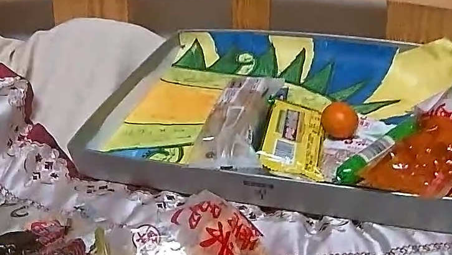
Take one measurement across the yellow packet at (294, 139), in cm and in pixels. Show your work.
Real size ≈ 4.9 cm
Edge pixels: (264, 135), (322, 144)
Apparent size = √((322 − 264)² + (144 − 135)²) = 59 px
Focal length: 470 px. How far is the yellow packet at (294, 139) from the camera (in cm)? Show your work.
Depth = focal length × real size / apparent size = 470 × 4.9 / 59 = 39.0 cm
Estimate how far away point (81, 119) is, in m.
0.49
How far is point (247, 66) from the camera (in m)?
0.54
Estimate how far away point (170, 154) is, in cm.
43.7
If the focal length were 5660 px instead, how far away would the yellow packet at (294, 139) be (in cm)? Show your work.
Depth = focal length × real size / apparent size = 5660 × 4.9 / 59 = 470.1 cm
